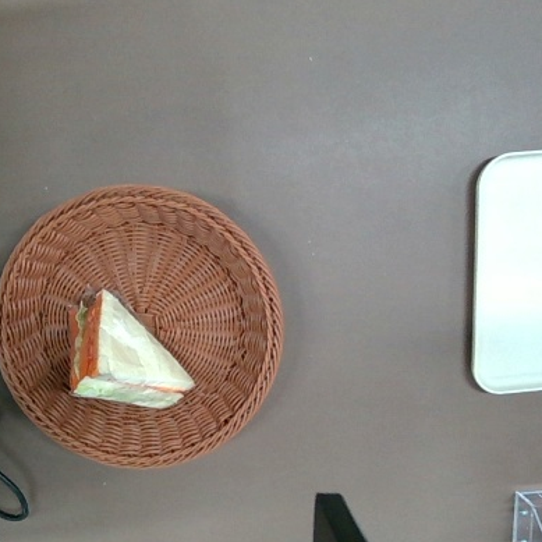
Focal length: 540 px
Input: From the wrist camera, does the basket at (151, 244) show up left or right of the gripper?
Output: left
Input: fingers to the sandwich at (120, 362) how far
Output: 0.339 m
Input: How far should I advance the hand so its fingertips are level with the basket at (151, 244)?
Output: 0.417 m
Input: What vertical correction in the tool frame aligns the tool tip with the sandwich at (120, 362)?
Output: down 0.035 m
